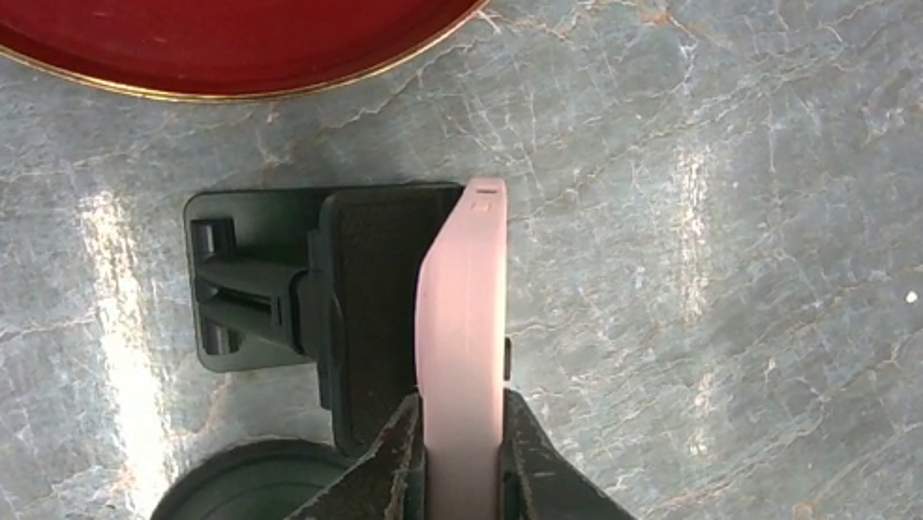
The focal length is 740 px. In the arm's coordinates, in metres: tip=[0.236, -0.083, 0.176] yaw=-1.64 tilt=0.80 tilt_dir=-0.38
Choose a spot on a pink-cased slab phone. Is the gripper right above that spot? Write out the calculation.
Pink-cased slab phone: pixel (460, 282)
Going straight down, the gripper lands at: (415, 363)
Offset right in the image ≈ -0.012 m, after correcting for the viewing angle (in raw pixels, the point is right of the landing spot)
Offset up in the image ≈ 0.028 m
Image right, in the arm's axes = (cos(yaw), sin(yaw)) = (cos(-1.64), sin(-1.64)) = (-0.069, -0.998)
Image up, in the arm's axes = (-sin(yaw), cos(yaw)) = (0.998, -0.069)
Move = offset right × image right + offset up × image up = -0.012 × (-0.069, -0.998) + 0.028 × (0.998, -0.069) = (0.029, 0.010) m
Target = tip + move = (0.236, -0.083) + (0.029, 0.010) = (0.265, -0.073) m
Distance to move = √(0.029² + 0.010²) = 0.031 m
Lined up (within 0.02 m)? 0.031 ≥ 0.02, so no
